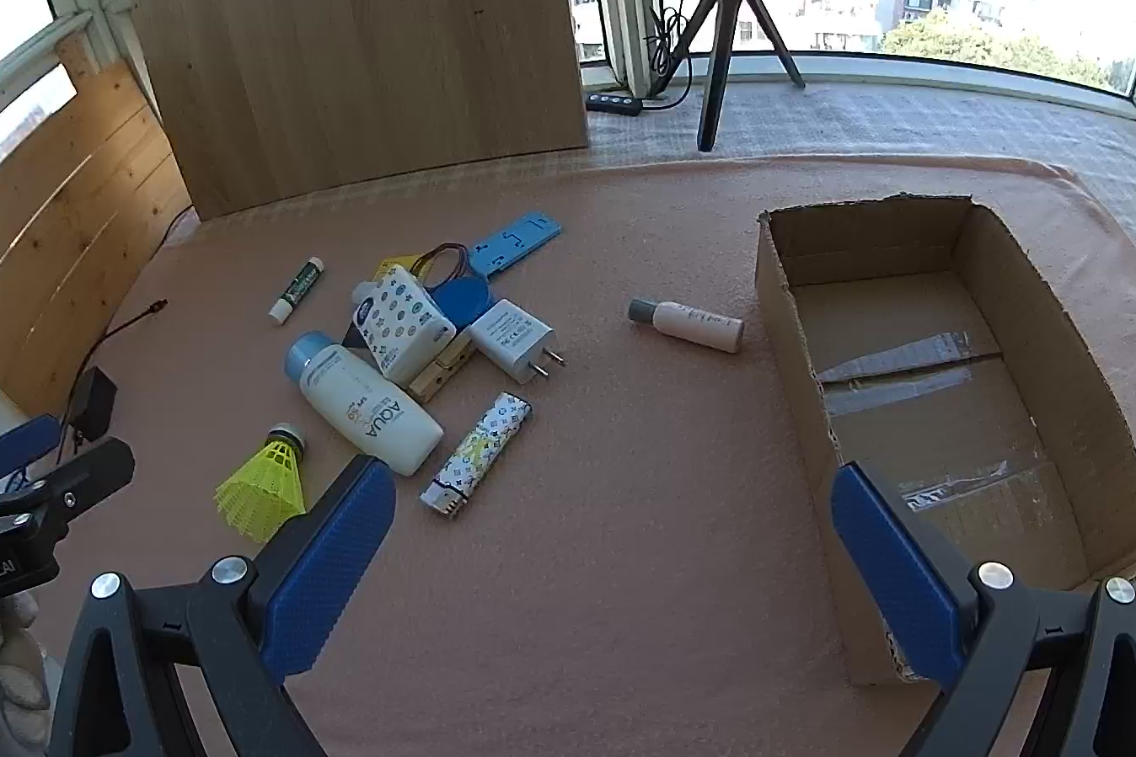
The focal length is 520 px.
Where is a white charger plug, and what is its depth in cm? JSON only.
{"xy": [511, 338], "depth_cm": 31.1}
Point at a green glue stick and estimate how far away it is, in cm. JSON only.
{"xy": [296, 289], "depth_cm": 39.0}
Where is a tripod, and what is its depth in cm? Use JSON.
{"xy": [728, 7], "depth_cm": 42.0}
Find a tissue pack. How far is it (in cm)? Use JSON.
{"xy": [397, 321], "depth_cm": 31.6}
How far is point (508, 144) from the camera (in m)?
0.50
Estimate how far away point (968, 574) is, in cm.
6.1
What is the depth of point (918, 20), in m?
0.52
